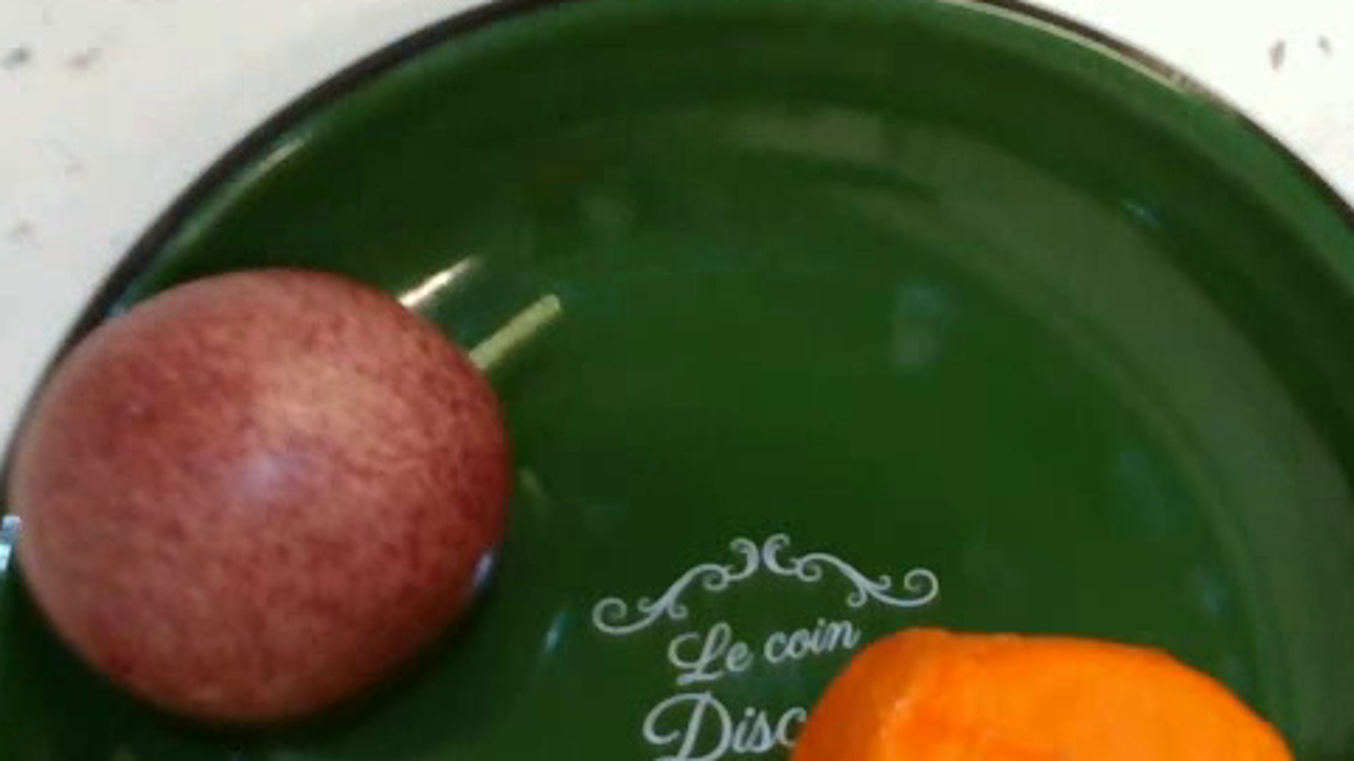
Give me the width of the fruit near (262, 464), please. Answer in a sentence. The fruit near (262, 464) measures 6.5 centimetres across.
Please tell me the depth of the green plate as seen from the camera. Answer in a sentence. The camera's distance to the green plate comes out to 27.2 centimetres.
Report the depth value at the fruit near (262, 464). Answer in a sentence. The distance from the camera to the fruit near (262, 464) is 21.7 centimetres.
